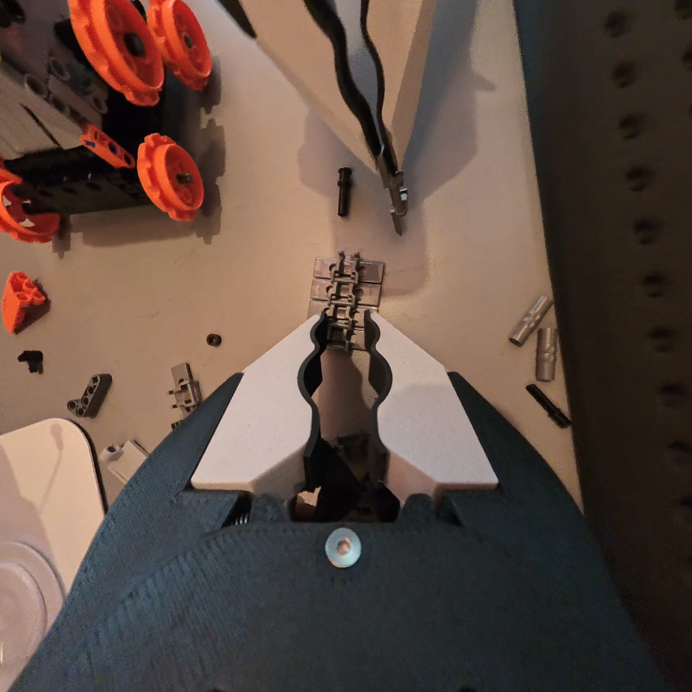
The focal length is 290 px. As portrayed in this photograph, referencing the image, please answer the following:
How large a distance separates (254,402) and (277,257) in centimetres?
11.1

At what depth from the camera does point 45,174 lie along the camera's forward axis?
0.156 metres

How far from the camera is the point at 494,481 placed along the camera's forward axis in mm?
63

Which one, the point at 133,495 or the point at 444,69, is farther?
the point at 444,69

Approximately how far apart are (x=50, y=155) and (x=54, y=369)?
0.136 m

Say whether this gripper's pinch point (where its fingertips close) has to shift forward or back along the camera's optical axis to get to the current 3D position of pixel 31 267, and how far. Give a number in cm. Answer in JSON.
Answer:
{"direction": "forward", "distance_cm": 5.7}

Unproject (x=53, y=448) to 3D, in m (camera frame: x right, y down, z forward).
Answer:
(-0.198, 0.069, 0.196)

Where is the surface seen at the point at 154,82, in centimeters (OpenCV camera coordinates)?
(-9.2, -12.6, 13.9)

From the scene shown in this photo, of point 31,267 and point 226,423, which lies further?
point 31,267

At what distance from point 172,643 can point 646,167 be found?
19.8 cm

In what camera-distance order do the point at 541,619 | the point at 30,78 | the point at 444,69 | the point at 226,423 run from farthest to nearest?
the point at 444,69 > the point at 30,78 > the point at 226,423 > the point at 541,619

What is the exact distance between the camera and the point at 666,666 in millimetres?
112

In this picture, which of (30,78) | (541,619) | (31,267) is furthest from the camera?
(31,267)

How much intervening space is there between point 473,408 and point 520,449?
0.015 metres

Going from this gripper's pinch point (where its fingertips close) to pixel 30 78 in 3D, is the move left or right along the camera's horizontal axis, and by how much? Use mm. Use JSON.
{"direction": "left", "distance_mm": 123}

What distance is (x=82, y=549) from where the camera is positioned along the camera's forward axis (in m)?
0.189

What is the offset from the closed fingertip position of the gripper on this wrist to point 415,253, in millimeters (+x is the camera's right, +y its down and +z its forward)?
(37, -34, 2)

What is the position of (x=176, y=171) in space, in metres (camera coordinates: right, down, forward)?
(-0.091, -0.093, 0.155)

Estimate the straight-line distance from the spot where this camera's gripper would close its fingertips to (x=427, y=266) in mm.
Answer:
50

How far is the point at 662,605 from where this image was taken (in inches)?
4.42

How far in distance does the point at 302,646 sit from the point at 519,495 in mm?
48

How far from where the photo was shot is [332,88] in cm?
10.2

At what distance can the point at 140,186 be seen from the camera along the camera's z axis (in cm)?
15.8

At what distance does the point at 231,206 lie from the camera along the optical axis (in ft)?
0.581

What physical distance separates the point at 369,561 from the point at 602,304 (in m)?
0.137

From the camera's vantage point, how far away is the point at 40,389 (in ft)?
0.668

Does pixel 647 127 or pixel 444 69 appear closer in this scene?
pixel 647 127
